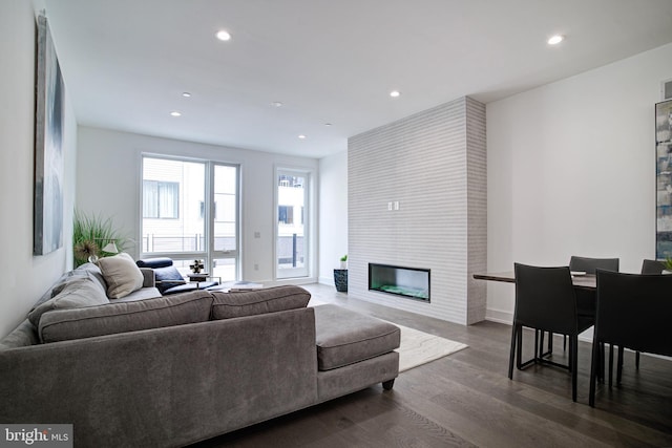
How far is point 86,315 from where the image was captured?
1.49 metres

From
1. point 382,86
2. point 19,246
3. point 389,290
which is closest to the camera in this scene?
point 19,246

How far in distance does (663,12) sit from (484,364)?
10.1 ft

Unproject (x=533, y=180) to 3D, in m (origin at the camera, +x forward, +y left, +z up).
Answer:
(3.90, -2.35, 0.51)

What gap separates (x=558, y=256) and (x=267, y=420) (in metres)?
3.48

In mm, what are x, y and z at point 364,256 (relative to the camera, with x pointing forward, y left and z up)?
(5598, -492, -554)

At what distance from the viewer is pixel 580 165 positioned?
3.52 m

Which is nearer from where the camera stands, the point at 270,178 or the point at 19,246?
the point at 19,246

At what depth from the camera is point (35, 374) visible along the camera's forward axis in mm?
1269

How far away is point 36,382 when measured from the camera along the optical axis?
127 cm

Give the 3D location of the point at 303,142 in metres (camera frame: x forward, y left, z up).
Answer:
(6.10, 0.59, 1.52)

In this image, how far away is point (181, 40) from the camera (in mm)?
2814

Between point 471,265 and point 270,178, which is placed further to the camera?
point 270,178

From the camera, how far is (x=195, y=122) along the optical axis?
16.3ft

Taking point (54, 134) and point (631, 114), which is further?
point (631, 114)

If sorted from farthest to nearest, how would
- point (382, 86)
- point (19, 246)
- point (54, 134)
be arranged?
point (382, 86), point (54, 134), point (19, 246)

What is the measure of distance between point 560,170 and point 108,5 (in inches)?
175

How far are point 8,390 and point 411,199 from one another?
4337mm

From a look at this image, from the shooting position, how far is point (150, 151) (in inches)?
224

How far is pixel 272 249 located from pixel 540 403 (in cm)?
544

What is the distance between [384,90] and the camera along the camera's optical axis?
3869 mm

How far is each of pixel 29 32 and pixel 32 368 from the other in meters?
1.89

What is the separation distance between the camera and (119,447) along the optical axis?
1.44 metres
